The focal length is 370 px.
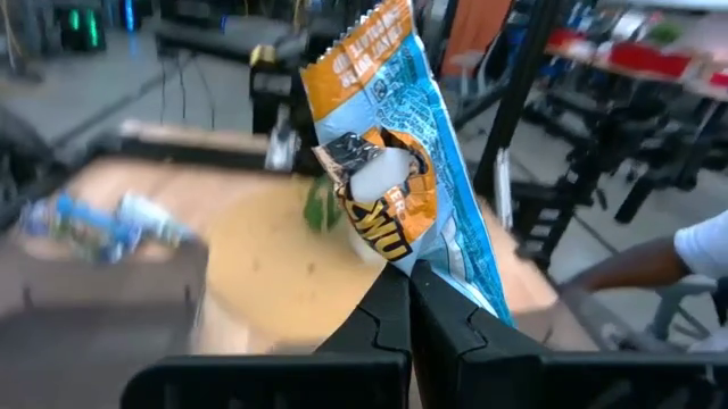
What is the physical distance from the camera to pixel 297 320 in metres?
0.41

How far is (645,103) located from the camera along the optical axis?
778mm

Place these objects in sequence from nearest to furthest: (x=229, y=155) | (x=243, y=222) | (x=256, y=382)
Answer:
(x=256, y=382), (x=243, y=222), (x=229, y=155)

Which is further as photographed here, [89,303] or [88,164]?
[88,164]

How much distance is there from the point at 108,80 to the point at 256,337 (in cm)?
402.2

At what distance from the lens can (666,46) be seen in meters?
2.34

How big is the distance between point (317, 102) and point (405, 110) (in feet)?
0.08

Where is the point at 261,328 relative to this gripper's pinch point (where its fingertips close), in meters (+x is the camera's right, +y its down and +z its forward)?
(-0.124, 0.110, 0.284)

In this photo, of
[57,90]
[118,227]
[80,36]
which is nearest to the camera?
[118,227]

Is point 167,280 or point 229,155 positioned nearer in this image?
point 167,280

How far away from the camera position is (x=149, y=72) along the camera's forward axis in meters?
3.82

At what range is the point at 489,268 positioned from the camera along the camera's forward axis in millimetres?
109

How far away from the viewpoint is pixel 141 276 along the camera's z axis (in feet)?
1.40

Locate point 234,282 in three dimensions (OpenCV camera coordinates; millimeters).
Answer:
(-160, 89, 444)

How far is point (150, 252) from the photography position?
46.2 centimetres

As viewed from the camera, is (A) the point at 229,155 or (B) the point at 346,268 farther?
(A) the point at 229,155

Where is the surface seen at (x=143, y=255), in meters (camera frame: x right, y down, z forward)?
(-0.278, 0.058, 0.455)

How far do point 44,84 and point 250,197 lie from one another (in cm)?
365.1

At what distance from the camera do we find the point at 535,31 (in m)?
0.63

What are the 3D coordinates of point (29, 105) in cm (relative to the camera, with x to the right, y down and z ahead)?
(-247.9, -76.2, 267.3)

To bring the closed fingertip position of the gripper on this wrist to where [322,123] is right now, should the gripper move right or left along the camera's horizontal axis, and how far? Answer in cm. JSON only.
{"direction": "left", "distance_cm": 2.2}

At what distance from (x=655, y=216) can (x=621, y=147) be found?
8.168 ft

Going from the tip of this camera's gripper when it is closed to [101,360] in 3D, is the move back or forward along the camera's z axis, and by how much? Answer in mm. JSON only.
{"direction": "forward", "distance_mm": 220}

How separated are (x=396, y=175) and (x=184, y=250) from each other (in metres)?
0.35

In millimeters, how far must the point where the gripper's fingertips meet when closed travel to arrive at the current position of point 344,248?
435

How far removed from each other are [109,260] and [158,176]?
22.6 cm

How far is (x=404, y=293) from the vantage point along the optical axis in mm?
82
